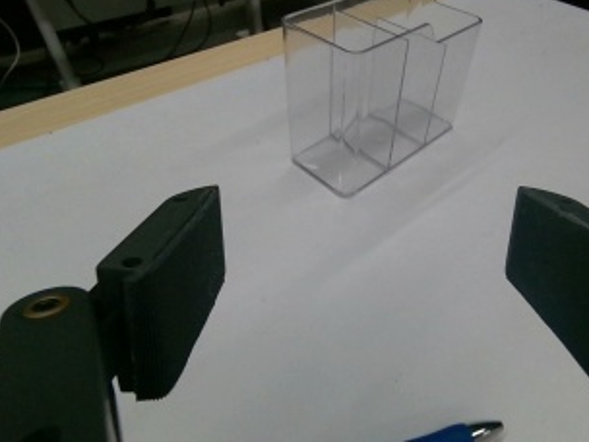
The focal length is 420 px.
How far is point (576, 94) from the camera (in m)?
0.39
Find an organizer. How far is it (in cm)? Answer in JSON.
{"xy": [380, 45], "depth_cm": 21.6}
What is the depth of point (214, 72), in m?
0.43
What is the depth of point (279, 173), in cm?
29.8
